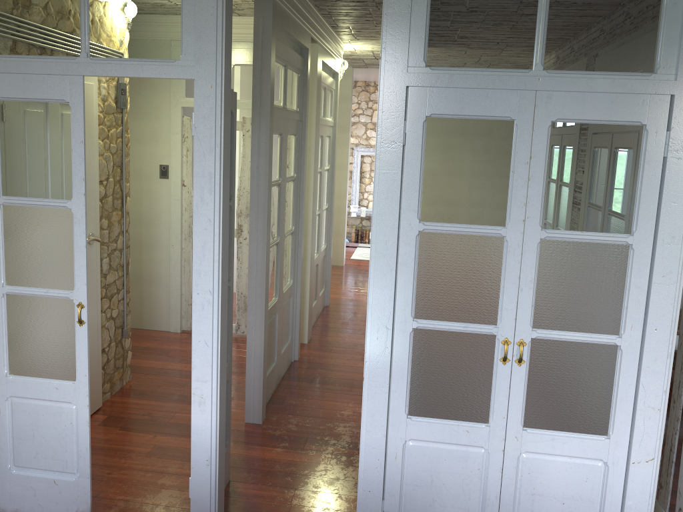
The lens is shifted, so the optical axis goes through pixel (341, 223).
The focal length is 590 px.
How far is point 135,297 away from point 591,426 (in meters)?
4.51

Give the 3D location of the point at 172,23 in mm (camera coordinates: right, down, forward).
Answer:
(-732, -863, 2556)

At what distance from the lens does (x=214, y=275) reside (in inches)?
105

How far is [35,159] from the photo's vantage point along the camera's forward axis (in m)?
2.73

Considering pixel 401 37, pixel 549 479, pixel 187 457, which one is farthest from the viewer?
pixel 187 457

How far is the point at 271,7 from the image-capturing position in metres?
3.64

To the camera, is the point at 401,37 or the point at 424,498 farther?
the point at 424,498

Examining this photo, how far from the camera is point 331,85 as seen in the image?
20.8ft

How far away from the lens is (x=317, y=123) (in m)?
5.46

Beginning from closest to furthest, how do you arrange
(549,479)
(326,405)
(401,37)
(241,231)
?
(401,37)
(549,479)
(326,405)
(241,231)

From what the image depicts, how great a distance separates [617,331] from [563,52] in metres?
1.18

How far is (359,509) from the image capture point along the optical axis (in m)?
2.73

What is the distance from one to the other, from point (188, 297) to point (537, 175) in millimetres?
4164

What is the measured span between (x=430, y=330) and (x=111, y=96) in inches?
112

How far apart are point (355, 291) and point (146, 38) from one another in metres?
5.46

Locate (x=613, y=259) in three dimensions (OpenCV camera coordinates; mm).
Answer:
(1123, 149, 2441)

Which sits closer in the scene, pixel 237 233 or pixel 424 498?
pixel 424 498

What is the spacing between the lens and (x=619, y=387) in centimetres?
249

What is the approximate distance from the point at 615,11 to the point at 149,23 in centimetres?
192

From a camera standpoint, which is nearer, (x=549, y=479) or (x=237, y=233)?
(x=549, y=479)

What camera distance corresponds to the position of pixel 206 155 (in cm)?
259

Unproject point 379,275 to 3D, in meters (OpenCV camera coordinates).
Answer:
(0.16, 0.23, 2.56)

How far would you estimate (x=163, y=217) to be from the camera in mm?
5665
